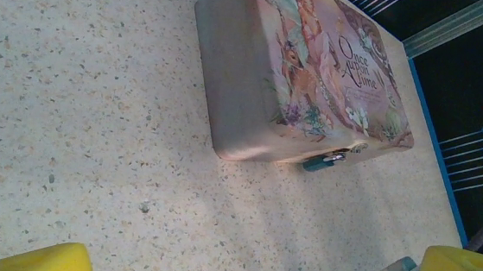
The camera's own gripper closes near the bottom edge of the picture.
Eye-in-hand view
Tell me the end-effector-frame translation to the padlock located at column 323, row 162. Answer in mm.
71 mm to the right, 108 mm down, 233 mm forward
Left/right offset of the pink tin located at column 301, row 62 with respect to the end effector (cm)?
3.9 cm to the right
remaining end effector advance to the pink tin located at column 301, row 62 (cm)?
approximately 21.9 cm
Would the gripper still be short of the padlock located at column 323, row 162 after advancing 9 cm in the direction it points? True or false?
true
